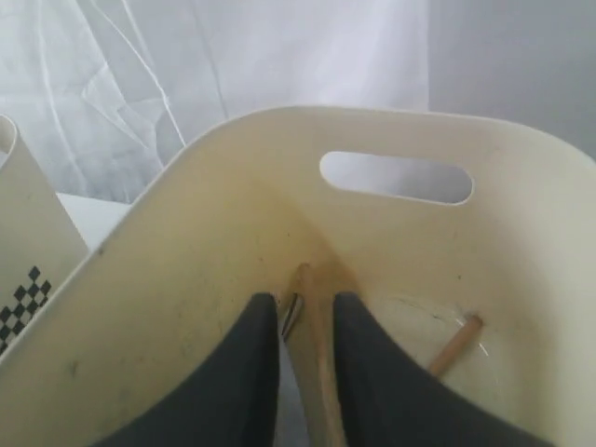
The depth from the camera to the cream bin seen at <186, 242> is 23.5 cm.
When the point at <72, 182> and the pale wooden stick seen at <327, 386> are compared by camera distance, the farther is the point at <72, 182>.
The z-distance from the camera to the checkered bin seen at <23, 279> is 26.6 cm.
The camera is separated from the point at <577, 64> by 24.8 cm.
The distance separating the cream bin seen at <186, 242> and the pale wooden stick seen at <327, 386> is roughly 12.0 cm.
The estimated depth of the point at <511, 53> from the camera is 25.6 cm.
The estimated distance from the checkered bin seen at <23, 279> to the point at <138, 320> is 10.1 cm.
